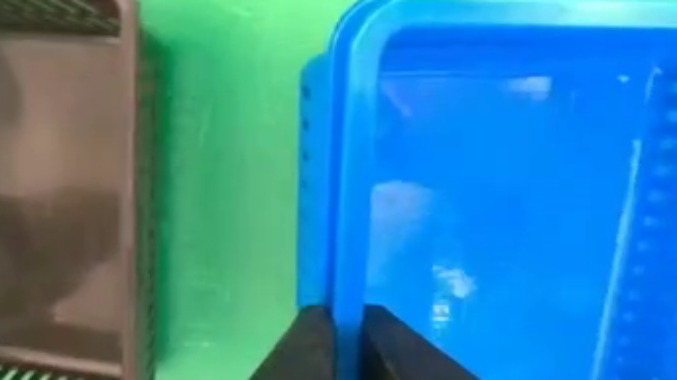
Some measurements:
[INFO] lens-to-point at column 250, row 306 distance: 238mm
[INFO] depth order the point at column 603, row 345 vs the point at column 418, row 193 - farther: The point at column 603, row 345
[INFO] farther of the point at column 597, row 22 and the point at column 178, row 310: The point at column 178, row 310
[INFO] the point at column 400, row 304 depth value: 184mm
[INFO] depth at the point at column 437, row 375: 79mm
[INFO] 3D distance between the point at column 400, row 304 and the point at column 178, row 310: 99mm
